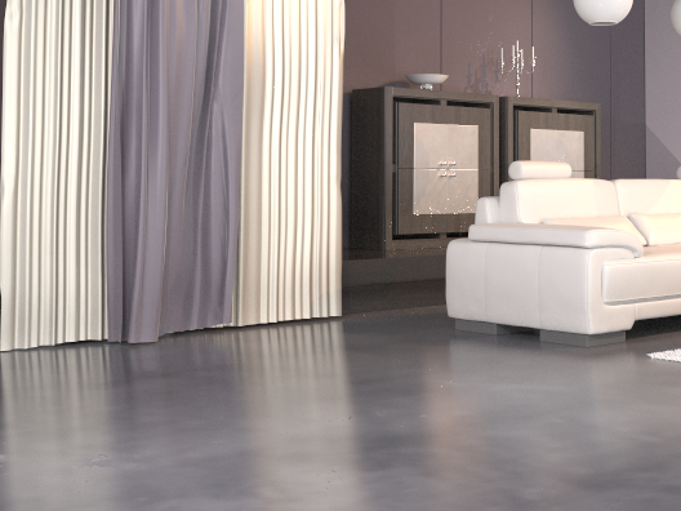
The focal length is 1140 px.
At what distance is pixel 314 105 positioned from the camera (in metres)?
6.11

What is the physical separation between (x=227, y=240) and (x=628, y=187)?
2.29 metres

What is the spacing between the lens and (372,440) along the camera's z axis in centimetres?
334

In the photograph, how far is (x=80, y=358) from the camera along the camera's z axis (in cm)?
496

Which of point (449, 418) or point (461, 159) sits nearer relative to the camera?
point (449, 418)

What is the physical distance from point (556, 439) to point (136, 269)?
2560mm

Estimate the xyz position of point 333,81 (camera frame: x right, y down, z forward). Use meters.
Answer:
(-0.04, -0.95, 6.22)

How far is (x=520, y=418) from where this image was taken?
3.62 meters

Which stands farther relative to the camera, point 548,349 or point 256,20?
point 256,20

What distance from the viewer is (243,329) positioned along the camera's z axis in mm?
5871

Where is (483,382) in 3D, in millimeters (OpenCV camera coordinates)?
(528, 466, 4274)

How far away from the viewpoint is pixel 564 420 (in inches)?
141

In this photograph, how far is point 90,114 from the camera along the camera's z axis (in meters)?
5.36

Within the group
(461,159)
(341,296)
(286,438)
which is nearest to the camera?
(286,438)

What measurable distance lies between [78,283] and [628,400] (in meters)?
2.64

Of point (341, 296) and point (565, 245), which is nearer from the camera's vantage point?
point (565, 245)

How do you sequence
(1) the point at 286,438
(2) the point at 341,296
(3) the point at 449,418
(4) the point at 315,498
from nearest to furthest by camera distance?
(4) the point at 315,498
(1) the point at 286,438
(3) the point at 449,418
(2) the point at 341,296

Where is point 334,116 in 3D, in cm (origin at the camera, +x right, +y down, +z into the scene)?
(-3, -76, 623)

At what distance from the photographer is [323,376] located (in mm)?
4449

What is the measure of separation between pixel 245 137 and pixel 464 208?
248 cm

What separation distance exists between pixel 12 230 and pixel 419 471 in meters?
2.79

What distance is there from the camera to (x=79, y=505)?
2728mm

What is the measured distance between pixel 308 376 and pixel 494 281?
1.42 metres
